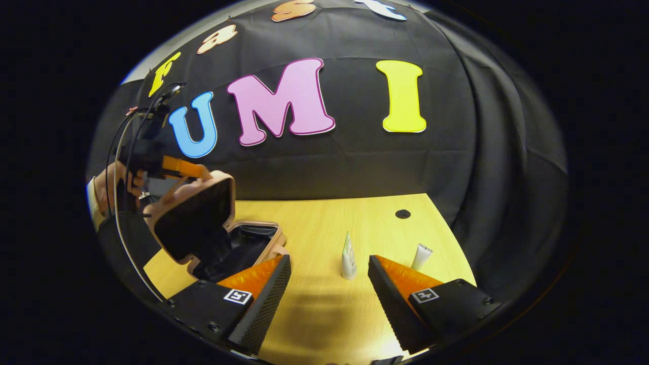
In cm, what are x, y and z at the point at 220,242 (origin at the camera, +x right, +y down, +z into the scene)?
(-34.7, 20.9, 42.9)

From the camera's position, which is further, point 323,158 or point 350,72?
point 323,158

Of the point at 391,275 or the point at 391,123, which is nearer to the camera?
the point at 391,275

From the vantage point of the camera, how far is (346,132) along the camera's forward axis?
0.513 meters

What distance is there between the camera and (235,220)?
0.645m

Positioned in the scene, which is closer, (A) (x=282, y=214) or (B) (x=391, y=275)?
(B) (x=391, y=275)

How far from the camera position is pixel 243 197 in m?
0.763

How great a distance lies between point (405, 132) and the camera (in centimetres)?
48.7

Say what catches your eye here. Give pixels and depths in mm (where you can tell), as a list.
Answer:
- small pink suitcase [203, 218]
- flat skin-care tube [348, 253]: 274 mm
- slimmer white tube [421, 256]: 248 mm
- wooden table [324, 314]

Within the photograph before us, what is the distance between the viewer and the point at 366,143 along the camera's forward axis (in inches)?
20.92

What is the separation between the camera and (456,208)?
61.5 centimetres

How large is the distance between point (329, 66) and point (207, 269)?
813mm

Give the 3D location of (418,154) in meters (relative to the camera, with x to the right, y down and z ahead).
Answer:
(0.348, -0.136, 0.529)

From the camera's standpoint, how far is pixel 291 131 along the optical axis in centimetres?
51.9

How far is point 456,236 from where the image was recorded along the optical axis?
61.9cm

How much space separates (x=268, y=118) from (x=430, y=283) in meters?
0.605

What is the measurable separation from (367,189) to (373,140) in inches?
8.98

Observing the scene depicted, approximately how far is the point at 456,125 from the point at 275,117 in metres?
0.676
